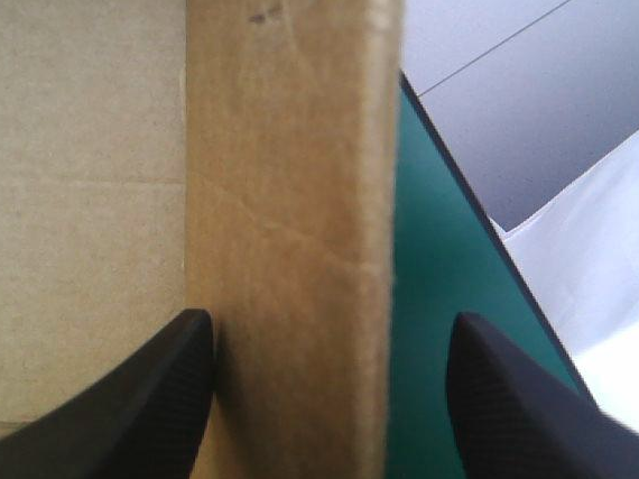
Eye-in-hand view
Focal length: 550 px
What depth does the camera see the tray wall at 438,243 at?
Depth: 14.5 centimeters.

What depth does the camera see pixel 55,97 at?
Depth: 16.4 centimeters.

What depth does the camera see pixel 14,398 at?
Depth: 18.4 centimeters.

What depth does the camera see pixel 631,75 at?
Depth: 46.3 centimeters.

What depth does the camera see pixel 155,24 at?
Depth: 15.9 centimeters.

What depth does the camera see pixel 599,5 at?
Depth: 45.2 centimeters.

